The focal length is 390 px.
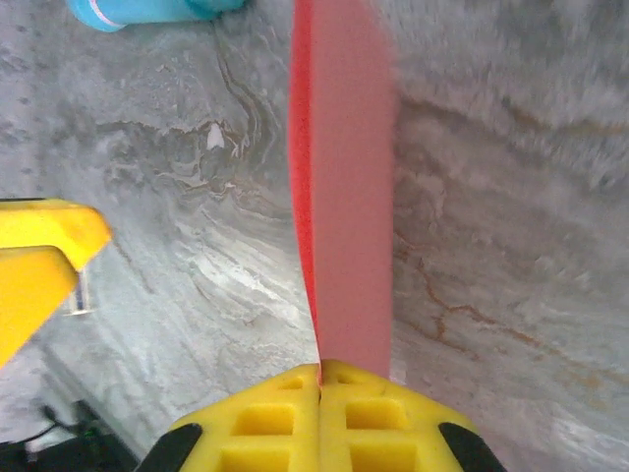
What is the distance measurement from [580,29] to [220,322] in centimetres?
24.8

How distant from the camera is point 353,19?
17.5cm

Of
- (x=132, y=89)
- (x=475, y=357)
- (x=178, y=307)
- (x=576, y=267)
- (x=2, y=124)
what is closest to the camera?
(x=576, y=267)

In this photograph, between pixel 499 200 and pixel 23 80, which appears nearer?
pixel 499 200

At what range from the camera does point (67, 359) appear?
1.880 ft

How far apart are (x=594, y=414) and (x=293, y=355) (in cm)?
14.2

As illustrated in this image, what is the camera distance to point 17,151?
0.629 metres

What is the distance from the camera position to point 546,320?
0.427 feet

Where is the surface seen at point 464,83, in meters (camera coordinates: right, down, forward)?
(0.057, -0.058, 0.145)

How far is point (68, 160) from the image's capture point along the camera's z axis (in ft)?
1.693

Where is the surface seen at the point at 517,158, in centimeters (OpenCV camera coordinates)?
(7.1, -2.7, 13.4)

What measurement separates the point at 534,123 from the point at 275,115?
13.7cm

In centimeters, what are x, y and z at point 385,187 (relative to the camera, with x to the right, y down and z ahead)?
(3.1, -2.2, 17.1)

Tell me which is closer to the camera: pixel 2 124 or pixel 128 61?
pixel 128 61

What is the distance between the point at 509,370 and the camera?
0.457 ft

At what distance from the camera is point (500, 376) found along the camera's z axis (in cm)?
14.2

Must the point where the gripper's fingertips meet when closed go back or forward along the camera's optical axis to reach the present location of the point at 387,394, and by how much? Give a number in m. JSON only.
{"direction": "back", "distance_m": 0.020}

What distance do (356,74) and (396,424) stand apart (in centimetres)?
15.0

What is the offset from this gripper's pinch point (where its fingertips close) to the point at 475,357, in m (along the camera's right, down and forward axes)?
(0.061, 0.011, 0.055)

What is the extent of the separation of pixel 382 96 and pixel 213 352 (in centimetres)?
21.1

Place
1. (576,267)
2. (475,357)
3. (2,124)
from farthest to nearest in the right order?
(2,124), (475,357), (576,267)

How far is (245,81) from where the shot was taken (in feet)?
0.783

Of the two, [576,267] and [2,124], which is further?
[2,124]

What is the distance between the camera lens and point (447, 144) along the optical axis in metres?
0.151

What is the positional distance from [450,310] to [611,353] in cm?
5.3

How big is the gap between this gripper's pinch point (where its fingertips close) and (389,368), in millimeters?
92

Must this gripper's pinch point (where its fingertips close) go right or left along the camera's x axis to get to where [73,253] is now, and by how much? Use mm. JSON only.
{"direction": "left", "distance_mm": 106}
